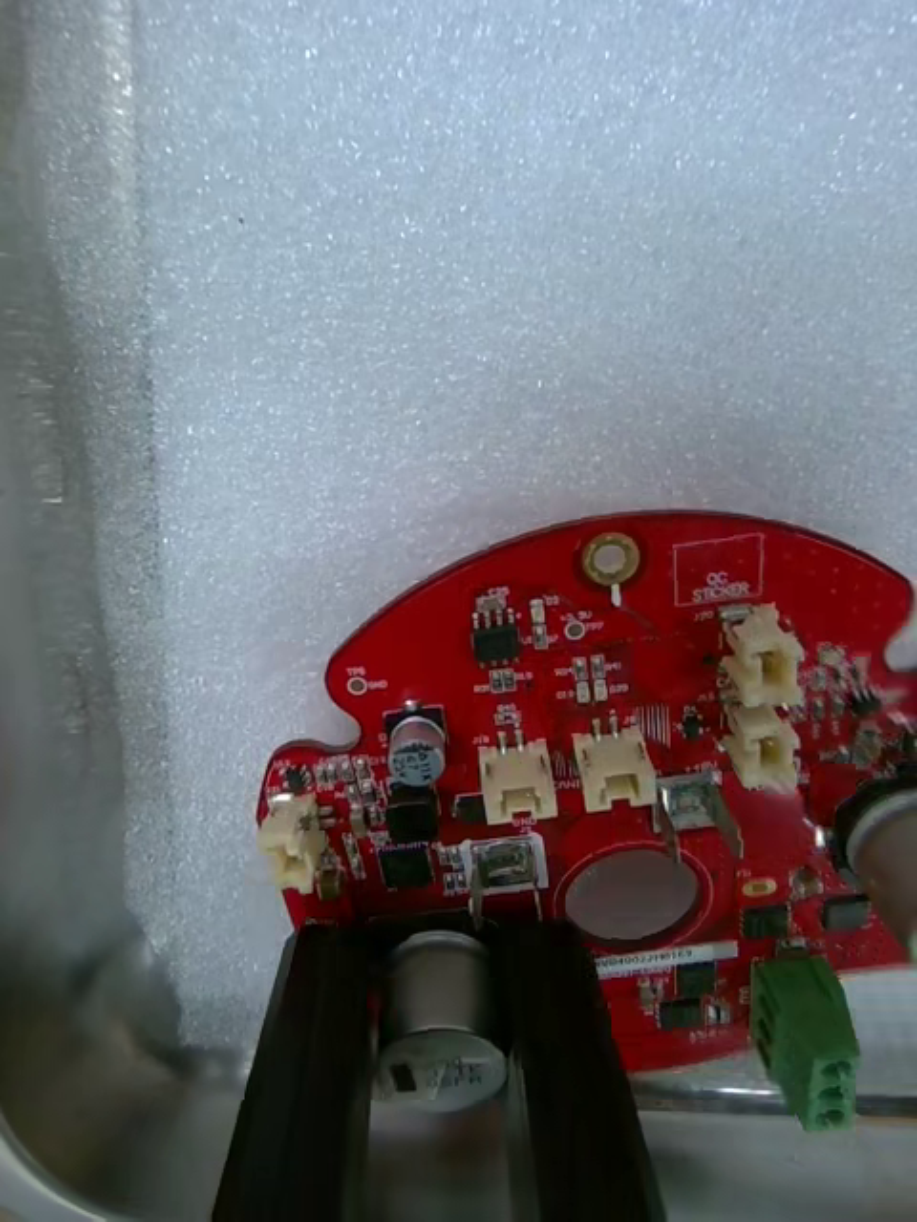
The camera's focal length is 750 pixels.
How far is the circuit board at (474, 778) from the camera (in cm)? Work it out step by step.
Physical span ≈ 7.5 cm
Edges: (270, 766), (839, 802)
Span in the image = √((839 − 270)² + (802 − 766)²) = 570 px
Depth = focal length × physical span ÷ span in the image = 750 × 7.5 ÷ 570 = 9.9 cm
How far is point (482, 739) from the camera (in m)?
0.096
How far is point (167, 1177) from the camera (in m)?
0.113
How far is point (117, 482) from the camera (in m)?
0.095
